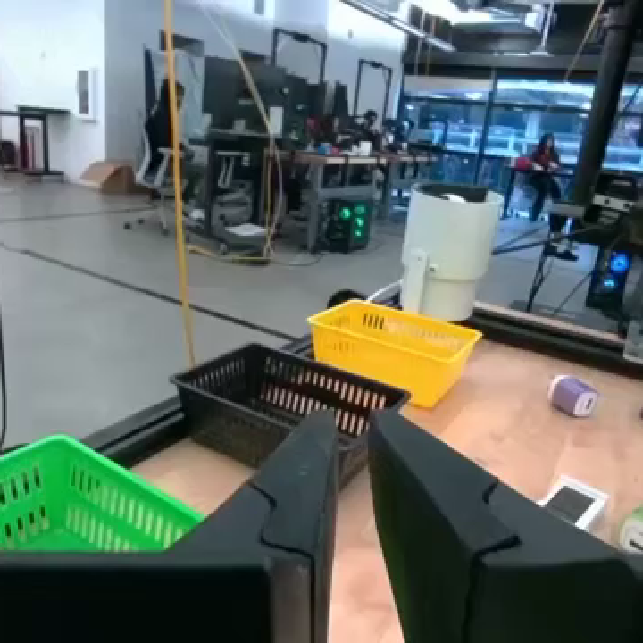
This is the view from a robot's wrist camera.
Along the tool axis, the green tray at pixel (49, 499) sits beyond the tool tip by 17.9 cm.
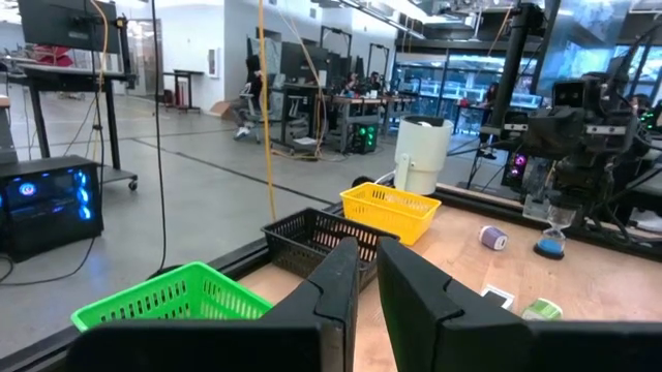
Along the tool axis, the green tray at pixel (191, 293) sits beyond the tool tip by 17.7 cm.
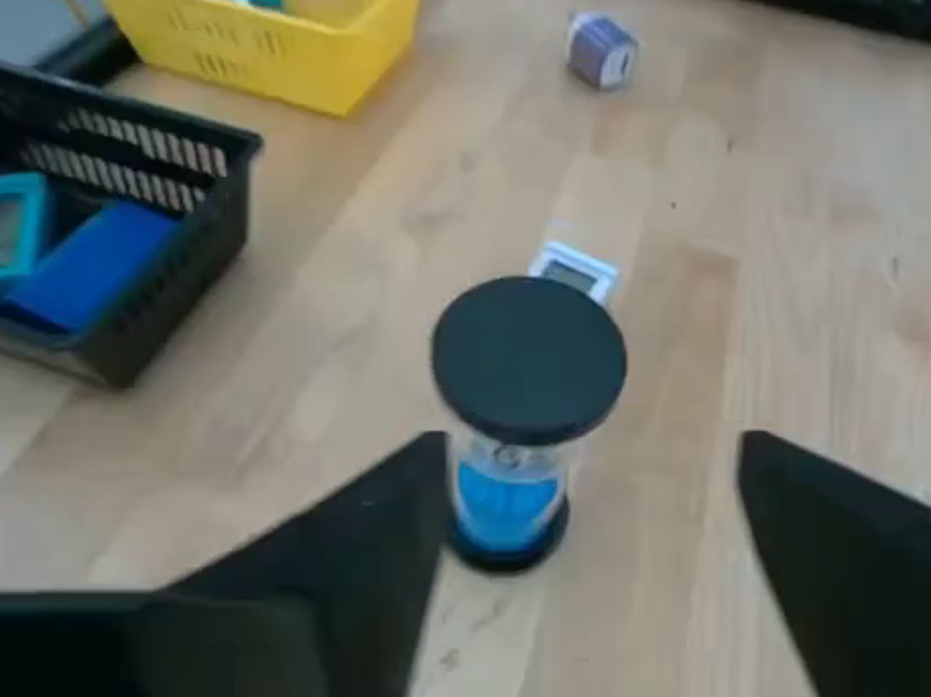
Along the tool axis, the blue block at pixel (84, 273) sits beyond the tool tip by 14.8 cm.
